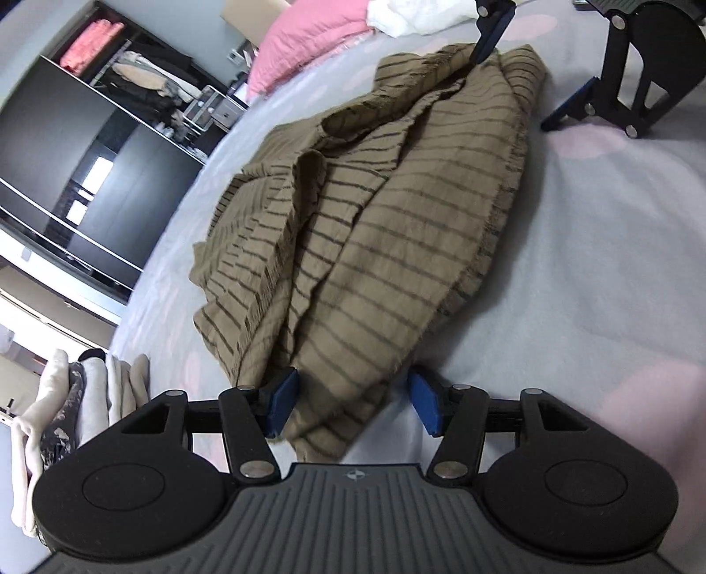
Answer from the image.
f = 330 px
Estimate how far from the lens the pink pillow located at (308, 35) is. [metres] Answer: The pink pillow located at (308, 35) has a depth from the camera of 0.75 m.
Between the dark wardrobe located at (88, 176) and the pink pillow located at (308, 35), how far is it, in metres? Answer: The estimated distance from the dark wardrobe located at (88, 176) to the pink pillow located at (308, 35) is 2.03 m.
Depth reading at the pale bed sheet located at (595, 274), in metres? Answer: From where the picture was taken, the pale bed sheet located at (595, 274) is about 0.11 m away.
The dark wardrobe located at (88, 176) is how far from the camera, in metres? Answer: Relative to the camera, the dark wardrobe located at (88, 176) sits at a depth of 1.71 m.
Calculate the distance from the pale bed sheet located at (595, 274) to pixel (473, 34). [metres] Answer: Measured in 3D, the distance from the pale bed sheet located at (595, 274) to pixel (473, 34) is 0.35 m.
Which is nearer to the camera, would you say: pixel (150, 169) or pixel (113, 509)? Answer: Measured from the camera, the closer of pixel (150, 169) and pixel (113, 509) is pixel (113, 509).
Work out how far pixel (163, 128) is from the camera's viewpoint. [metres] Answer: Measured from the camera, pixel (163, 128) is 1.97 m away.
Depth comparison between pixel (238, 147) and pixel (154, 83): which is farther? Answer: Seen from the camera, of pixel (238, 147) and pixel (154, 83) the further one is pixel (154, 83).
